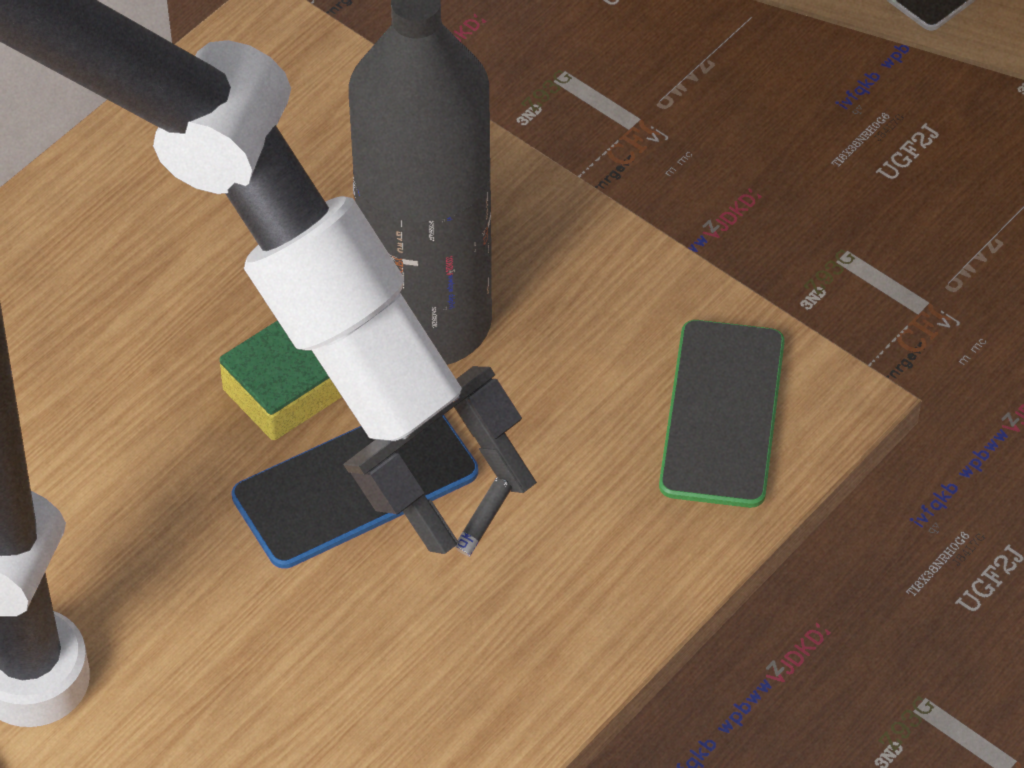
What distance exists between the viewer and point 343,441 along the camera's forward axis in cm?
222.7

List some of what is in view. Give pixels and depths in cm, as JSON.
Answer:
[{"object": "phone", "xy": [722, 414], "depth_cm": 224.0}, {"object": "bottle", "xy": [428, 171], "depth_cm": 210.9}]

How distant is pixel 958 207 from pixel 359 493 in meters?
1.39

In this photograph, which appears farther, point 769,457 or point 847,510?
point 847,510

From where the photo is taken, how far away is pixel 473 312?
88.45 inches

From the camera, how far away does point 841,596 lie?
3.17 m

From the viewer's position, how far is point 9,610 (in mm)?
2003

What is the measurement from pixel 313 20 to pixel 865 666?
0.97 meters

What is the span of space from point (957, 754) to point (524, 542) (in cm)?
99.4

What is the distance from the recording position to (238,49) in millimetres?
1745

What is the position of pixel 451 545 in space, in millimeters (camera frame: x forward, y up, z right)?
(1794, -85, -32)

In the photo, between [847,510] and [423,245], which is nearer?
[423,245]

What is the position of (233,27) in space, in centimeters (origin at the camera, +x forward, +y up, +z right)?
(245.5, 25.8, -20.1)

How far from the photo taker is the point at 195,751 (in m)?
2.10

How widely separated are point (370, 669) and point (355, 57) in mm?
514

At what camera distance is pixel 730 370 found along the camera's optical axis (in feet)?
7.42

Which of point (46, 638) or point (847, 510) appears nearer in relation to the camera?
point (46, 638)

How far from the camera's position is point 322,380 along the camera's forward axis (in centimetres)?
222.6
